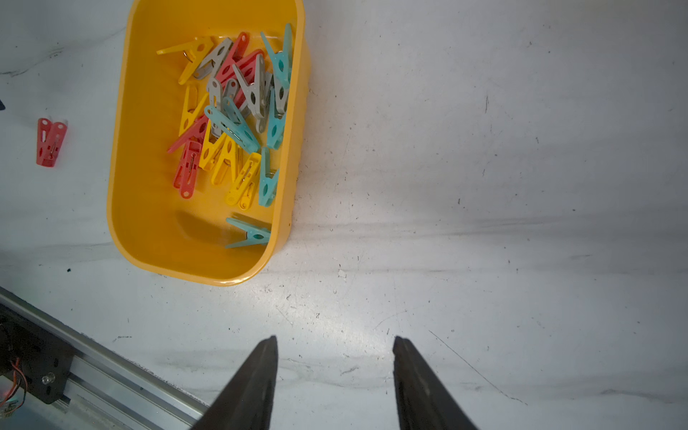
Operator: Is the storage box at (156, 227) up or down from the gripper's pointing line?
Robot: down
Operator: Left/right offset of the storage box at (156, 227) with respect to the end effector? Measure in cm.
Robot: 19.0cm to the left
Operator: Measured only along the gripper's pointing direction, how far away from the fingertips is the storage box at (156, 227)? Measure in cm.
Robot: 15.6cm
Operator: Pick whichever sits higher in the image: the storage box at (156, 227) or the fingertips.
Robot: the storage box at (156, 227)
